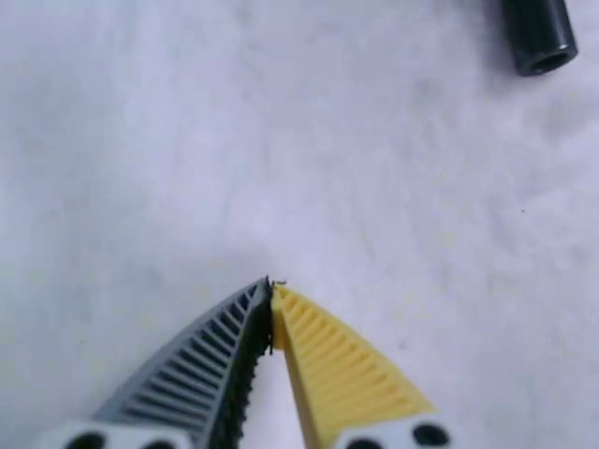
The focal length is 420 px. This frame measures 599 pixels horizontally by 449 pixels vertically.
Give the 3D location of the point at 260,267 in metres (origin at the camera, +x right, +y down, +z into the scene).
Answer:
(-0.013, 0.014, 0.138)

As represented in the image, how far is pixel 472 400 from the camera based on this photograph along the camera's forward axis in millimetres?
131

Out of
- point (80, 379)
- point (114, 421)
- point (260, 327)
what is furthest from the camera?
point (80, 379)

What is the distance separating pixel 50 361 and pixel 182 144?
0.272 feet

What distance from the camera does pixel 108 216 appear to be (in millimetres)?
142

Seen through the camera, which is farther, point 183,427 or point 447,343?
point 447,343

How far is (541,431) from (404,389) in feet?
0.24

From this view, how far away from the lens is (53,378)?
136 mm

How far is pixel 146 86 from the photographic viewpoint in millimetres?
147

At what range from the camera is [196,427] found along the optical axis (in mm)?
77

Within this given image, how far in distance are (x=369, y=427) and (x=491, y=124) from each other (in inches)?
4.19

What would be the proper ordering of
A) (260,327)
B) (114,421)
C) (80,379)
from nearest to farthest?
(114,421) < (260,327) < (80,379)

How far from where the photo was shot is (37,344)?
0.14 metres

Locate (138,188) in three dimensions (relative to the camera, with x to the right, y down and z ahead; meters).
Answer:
(-0.055, -0.012, 0.143)

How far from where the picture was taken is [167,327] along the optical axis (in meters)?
0.14

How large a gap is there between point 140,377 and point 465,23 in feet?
0.48

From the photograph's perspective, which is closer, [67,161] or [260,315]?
[260,315]

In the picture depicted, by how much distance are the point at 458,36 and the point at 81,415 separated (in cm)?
17.5

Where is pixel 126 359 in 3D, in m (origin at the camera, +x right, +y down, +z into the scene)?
(-0.056, 0.043, 0.136)

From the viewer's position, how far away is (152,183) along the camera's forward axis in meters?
0.14

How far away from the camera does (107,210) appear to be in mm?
142

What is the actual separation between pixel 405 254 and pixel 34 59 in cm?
14.6

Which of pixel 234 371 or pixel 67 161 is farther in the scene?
pixel 67 161
